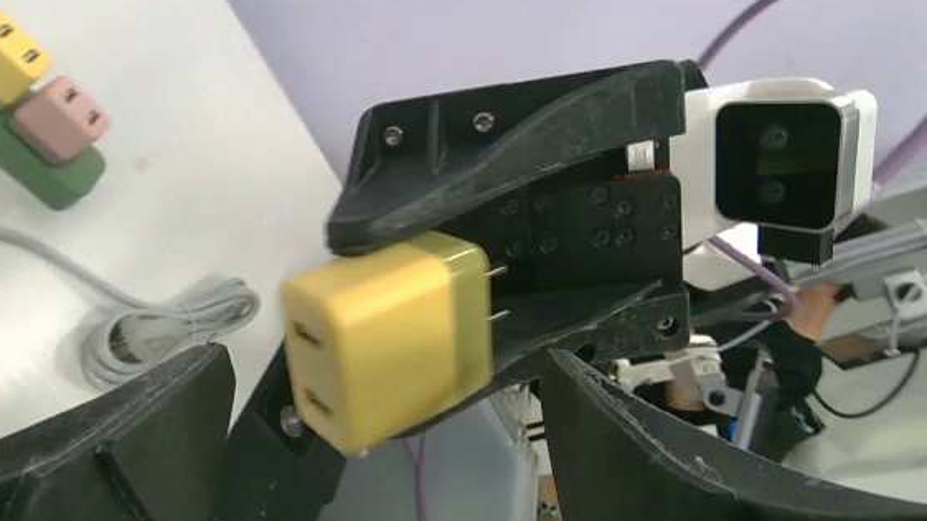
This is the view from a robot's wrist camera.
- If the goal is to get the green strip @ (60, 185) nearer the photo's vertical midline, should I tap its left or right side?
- left
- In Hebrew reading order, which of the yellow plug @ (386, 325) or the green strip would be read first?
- the yellow plug
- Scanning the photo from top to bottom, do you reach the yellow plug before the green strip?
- no
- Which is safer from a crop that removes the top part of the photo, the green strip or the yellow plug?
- the yellow plug
